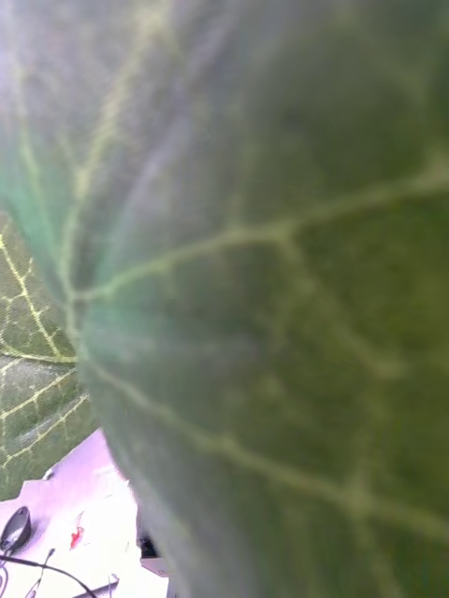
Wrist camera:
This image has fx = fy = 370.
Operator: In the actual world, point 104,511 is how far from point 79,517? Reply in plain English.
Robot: Measured point to point, point 104,511 and point 79,517 are 14cm apart.
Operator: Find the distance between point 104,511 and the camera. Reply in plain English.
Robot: The distance between the camera and point 104,511 comes out to 156cm.
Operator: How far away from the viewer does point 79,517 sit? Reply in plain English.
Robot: Point 79,517 has a depth from the camera of 159cm.
